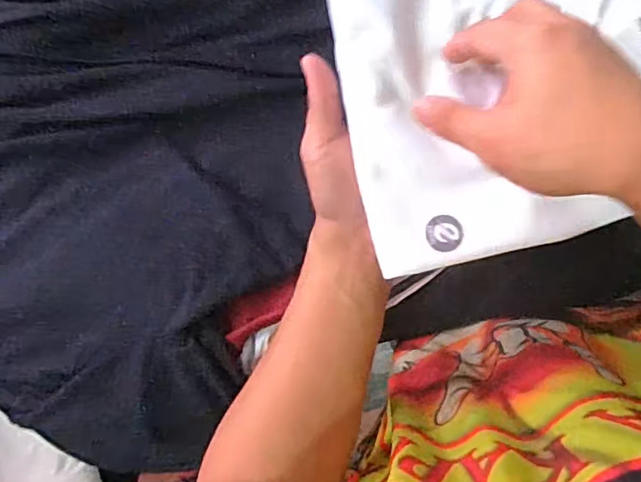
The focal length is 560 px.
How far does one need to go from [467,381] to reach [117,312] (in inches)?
12.56

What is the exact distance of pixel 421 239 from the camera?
1.136ft

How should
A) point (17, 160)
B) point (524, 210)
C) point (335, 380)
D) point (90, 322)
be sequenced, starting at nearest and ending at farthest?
point (524, 210) < point (335, 380) < point (90, 322) < point (17, 160)

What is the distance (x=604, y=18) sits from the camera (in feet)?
1.06

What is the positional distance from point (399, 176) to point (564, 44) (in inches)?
5.04

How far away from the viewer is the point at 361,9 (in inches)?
12.92

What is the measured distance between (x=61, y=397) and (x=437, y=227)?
0.41 metres

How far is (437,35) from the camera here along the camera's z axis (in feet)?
1.09

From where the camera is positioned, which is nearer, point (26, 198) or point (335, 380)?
point (335, 380)

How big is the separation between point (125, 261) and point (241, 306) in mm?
118

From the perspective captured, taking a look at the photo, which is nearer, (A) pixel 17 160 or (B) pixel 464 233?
(B) pixel 464 233

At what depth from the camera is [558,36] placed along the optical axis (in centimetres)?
24.4

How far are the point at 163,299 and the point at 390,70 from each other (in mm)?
310

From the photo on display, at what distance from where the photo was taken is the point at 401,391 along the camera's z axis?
44.3 cm

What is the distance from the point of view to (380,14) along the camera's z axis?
0.33m

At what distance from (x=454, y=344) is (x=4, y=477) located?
2.588 ft

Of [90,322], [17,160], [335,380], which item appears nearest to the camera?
[335,380]

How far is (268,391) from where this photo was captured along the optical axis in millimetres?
372

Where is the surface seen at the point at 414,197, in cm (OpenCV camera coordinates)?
(6.0, -2.7, 34.2)

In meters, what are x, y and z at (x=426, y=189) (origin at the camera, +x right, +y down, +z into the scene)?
(0.067, -0.032, 0.341)

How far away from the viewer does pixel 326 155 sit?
0.36 metres

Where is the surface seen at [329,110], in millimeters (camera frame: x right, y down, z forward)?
(8, -83, 356)
